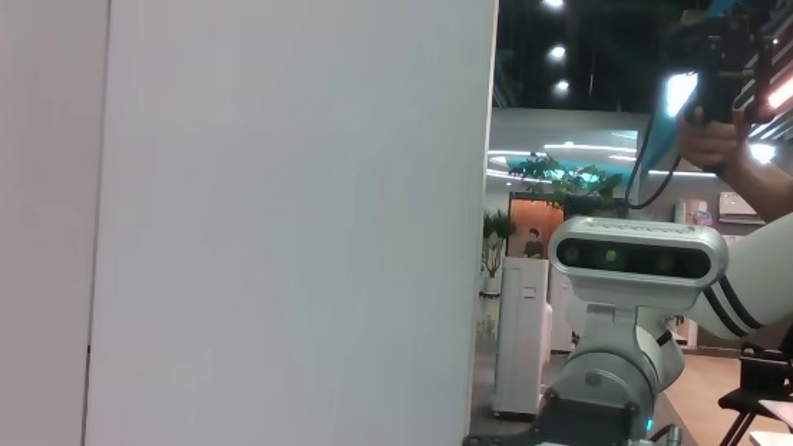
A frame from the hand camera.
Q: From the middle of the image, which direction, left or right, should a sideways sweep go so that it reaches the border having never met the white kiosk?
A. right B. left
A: B. left
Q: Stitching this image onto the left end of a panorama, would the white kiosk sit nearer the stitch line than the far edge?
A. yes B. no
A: A. yes
